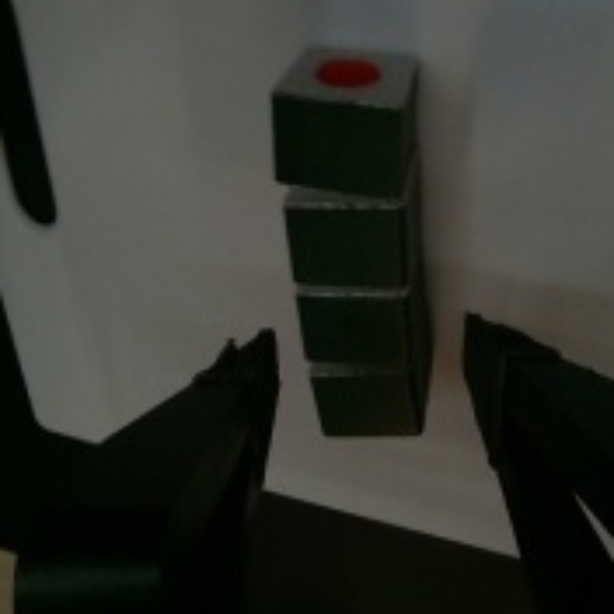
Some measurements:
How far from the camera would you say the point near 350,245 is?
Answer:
Around 133 millimeters.
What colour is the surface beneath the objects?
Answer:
whitish grey, dimly lit
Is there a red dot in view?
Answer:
Yes, there is a red dot in view.
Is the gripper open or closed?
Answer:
open
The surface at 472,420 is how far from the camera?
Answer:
Around 186 millimeters.
